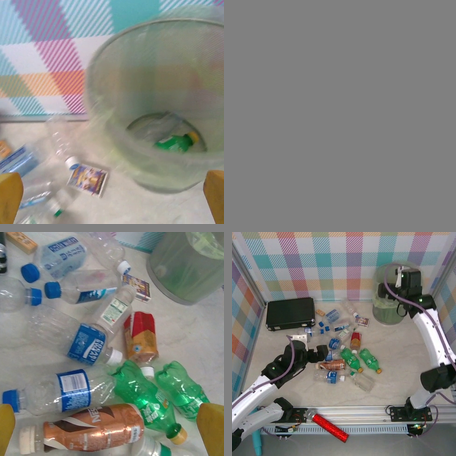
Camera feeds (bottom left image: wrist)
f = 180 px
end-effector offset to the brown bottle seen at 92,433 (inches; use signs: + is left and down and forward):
0.6, 5.2, 3.7
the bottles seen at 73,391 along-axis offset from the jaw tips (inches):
5.0
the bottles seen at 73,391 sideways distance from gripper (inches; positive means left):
1.6
